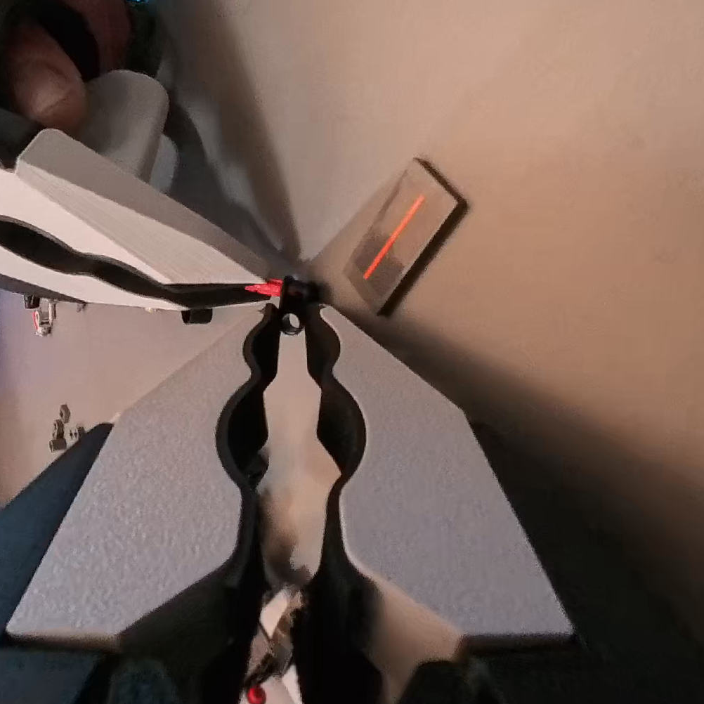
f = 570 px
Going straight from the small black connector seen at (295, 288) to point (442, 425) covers 2.6 inches.
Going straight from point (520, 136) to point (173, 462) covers 3.4 inches.
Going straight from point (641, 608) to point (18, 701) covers 2.7 inches.
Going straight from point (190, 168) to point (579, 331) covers 5.7 inches.
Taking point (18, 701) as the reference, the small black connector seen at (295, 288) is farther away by 3.7 inches.
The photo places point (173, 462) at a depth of 3.3 inches.
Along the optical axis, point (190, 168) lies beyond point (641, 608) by 5.0 inches.
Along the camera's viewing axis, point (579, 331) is 4.2 inches out.
